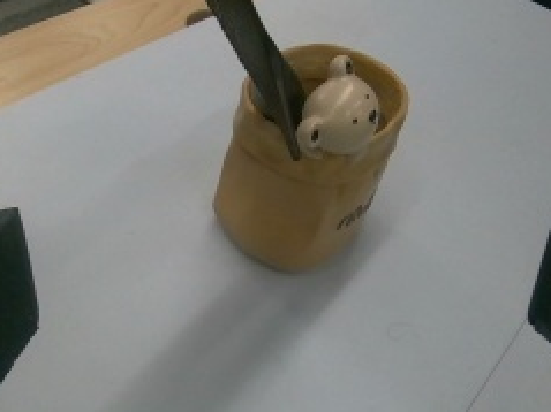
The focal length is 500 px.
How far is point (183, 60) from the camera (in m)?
0.35
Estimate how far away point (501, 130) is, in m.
0.34
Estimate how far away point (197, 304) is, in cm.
23.6
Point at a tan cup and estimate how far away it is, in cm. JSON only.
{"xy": [289, 206], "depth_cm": 21.7}
